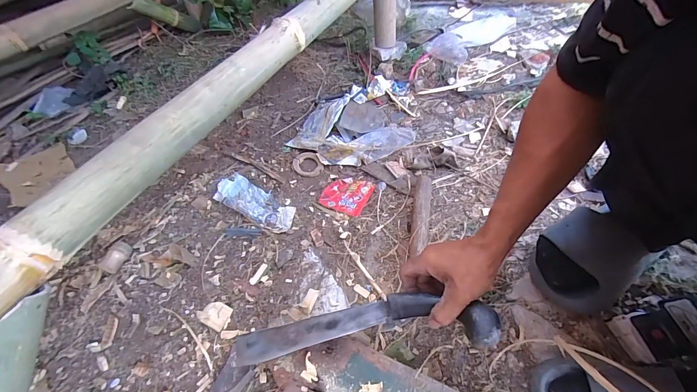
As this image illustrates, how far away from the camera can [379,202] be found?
2.276 feet

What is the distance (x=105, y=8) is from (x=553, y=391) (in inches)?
61.65

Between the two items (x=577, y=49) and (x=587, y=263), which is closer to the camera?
(x=577, y=49)

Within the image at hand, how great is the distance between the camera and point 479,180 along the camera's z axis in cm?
69.7

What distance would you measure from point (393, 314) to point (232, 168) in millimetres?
537

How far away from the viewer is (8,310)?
308 mm

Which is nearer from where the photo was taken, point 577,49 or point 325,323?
point 577,49

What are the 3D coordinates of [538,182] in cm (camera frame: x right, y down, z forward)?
(21.1, -1.5, 35.9)

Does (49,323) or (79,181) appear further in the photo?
(49,323)

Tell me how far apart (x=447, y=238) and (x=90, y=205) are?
0.536m

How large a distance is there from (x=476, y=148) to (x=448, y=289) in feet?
1.604

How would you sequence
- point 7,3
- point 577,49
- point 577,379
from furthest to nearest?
point 7,3
point 577,379
point 577,49

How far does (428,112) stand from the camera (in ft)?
2.939

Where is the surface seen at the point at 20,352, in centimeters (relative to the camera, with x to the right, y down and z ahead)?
(-32.8, 15.7, 32.2)

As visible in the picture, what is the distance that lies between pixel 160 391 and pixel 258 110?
0.709m

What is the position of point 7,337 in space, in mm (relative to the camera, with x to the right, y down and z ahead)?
(-328, 136, 310)

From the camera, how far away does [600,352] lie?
45.2 centimetres

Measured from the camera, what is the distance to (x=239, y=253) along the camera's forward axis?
63.8 centimetres

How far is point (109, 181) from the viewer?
36.3 cm

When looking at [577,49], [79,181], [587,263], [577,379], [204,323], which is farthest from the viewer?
[204,323]

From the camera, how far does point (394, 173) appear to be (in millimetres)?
742

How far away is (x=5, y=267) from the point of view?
0.302 m

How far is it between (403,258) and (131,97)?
0.990 m
